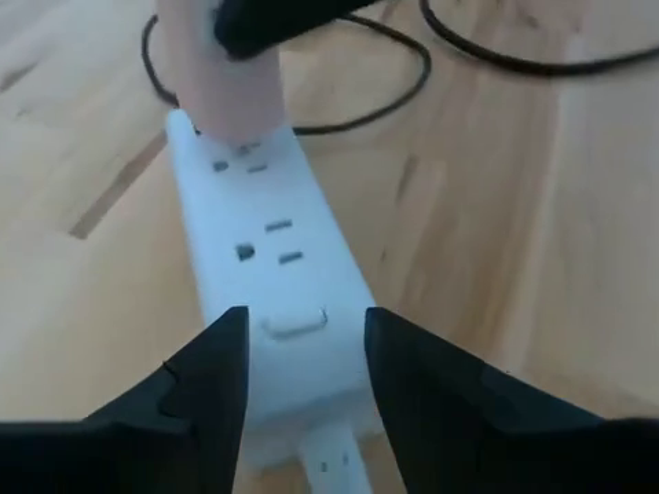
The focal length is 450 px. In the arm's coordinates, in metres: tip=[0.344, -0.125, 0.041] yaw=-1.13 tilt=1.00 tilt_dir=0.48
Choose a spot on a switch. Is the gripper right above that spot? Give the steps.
Switch: pixel (293, 325)
Going straight down, the gripper lands at: (308, 333)
Offset right in the image ≈ -0.004 m
Offset up in the image ≈ 0.002 m
Image right, in the arm's axes = (cos(yaw), sin(yaw)) = (cos(-1.13), sin(-1.13)) = (0.427, -0.904)
Image up, in the arm's axes = (-sin(yaw), cos(yaw)) = (0.904, 0.427)
Move = offset right × image right + offset up × image up = -0.004 × (0.427, -0.904) + 0.002 × (0.904, 0.427) = (0.000, 0.004) m
Target = tip + move = (0.344, -0.125) + (0.000, 0.004) = (0.344, -0.121) m
Distance to move = √(0.000² + 0.004²) = 0.004 m
Lined up (within 0.02 m)? 0.004 < 0.02, so yes
